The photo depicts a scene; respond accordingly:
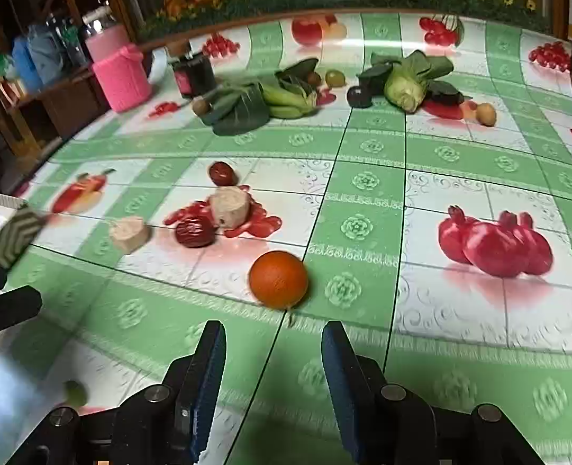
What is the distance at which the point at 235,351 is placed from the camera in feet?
0.536

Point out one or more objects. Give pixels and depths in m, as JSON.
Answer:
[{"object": "bok choy", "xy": [409, 85], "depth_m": 0.300}, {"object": "loose orange", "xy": [278, 278], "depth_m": 0.161}]

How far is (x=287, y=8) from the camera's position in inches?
40.97

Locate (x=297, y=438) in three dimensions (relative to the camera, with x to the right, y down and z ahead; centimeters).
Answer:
(0.6, 9.2, 12.6)

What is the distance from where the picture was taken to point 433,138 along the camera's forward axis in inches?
10.90

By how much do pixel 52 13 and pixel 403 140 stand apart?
194.4 cm

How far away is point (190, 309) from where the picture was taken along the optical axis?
7.32 inches

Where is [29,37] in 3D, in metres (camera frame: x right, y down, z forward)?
(-1.219, -0.979, 1.002)

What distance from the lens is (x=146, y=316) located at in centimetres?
18.6

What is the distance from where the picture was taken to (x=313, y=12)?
99.3 cm

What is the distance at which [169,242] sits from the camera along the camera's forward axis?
23.0 cm

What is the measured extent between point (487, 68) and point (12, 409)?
2.148 ft

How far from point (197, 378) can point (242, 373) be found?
3.11 inches

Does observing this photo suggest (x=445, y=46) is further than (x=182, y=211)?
Yes

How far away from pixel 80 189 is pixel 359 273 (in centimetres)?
31.5

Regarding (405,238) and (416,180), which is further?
(416,180)

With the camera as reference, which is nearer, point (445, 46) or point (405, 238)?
point (405, 238)

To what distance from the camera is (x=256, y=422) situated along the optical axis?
13.4 cm
